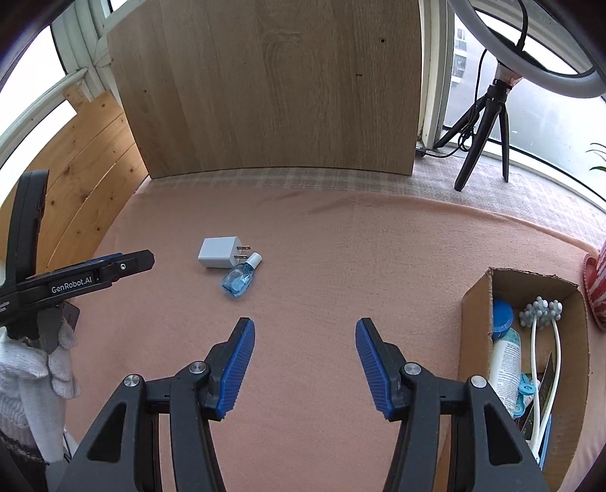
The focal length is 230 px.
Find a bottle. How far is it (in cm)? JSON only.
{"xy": [239, 278], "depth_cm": 25.4}
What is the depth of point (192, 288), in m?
0.27
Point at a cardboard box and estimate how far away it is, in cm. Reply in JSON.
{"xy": [477, 299], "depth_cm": 17.0}
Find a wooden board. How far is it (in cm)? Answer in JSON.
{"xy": [273, 87], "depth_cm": 26.5}
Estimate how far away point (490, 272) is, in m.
0.16
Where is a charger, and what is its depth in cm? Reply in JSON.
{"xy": [220, 252], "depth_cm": 26.4}
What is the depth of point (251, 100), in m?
0.28
